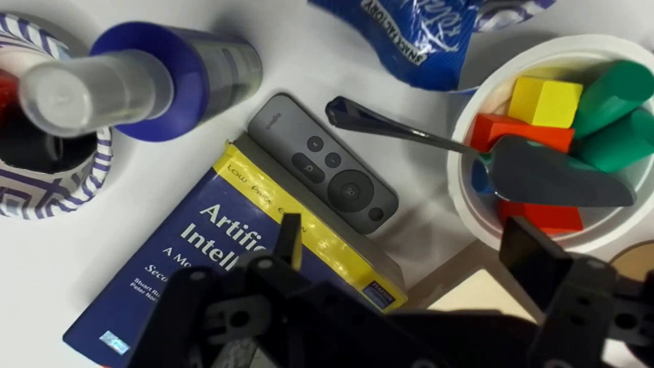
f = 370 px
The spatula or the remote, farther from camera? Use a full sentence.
Looking at the spatula and the remote, the one further back is the remote.
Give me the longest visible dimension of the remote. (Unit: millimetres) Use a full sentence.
Along its longest axis, the remote measures 139 millimeters.
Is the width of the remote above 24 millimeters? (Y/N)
Y
